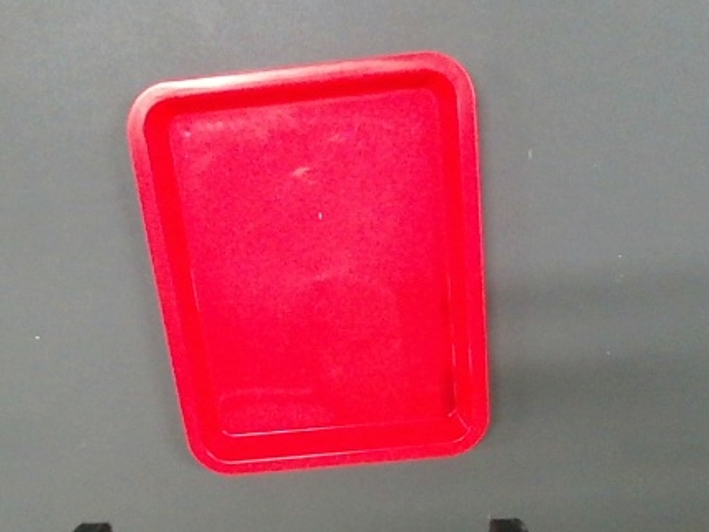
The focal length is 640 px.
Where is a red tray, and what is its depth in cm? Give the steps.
Pixel: (312, 193)
Opposite edges: (296, 68), (340, 463)
Size in the image = sqrt((340 - 296)^2 + (463 - 68)^2) = 397 px
Physical size ≈ 33.1 cm
Distance = focal length * physical size / size in the image = 640 * 33.1 / 397 = 53.4 cm
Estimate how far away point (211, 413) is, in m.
0.581
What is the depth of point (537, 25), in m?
0.489
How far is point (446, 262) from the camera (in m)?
0.543
